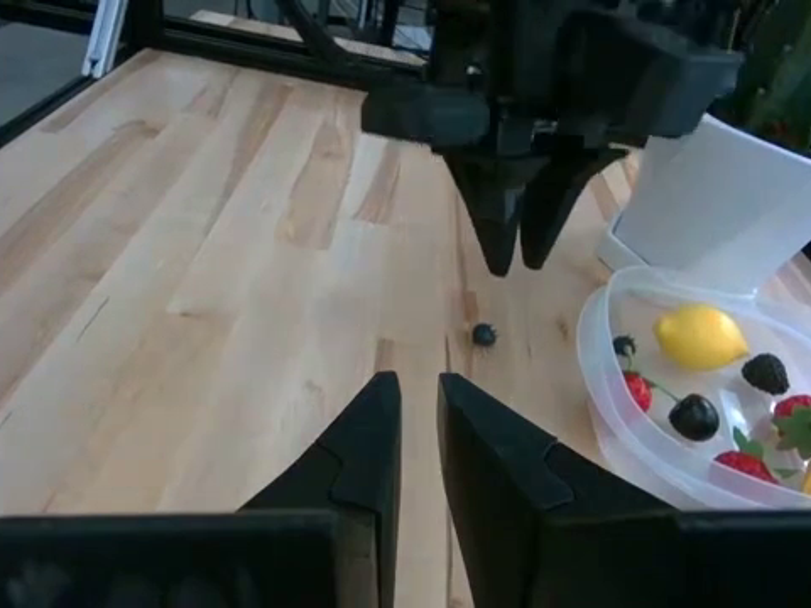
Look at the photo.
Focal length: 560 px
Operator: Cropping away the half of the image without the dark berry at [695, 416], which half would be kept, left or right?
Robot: right
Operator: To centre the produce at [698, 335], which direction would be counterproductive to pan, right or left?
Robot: left
